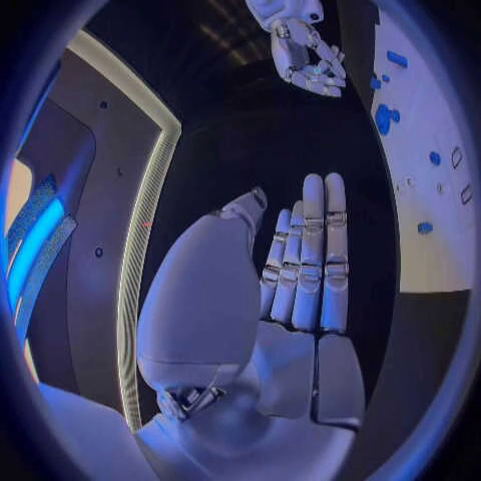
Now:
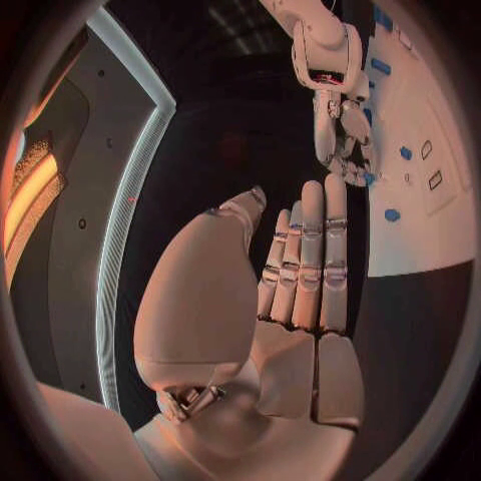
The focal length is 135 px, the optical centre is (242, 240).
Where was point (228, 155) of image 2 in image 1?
[239, 171]
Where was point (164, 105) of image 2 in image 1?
[170, 128]
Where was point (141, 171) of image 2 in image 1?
[153, 196]
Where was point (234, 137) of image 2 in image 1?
[243, 151]
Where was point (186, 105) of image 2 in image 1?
[191, 125]
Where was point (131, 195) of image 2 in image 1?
[146, 220]
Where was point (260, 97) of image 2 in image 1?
[264, 106]
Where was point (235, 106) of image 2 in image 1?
[241, 119]
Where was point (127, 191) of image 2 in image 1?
[141, 217]
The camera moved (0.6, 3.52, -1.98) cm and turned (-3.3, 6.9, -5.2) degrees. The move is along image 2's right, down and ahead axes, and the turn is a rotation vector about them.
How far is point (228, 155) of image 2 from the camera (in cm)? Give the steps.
In image 1: (239, 171)
Lens distortion: too large to triangulate
Estimated depth ≈ 80.3 cm
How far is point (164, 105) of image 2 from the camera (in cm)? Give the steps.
In image 1: (170, 128)
Lens distortion: too large to triangulate
Estimated depth ≈ 110.7 cm
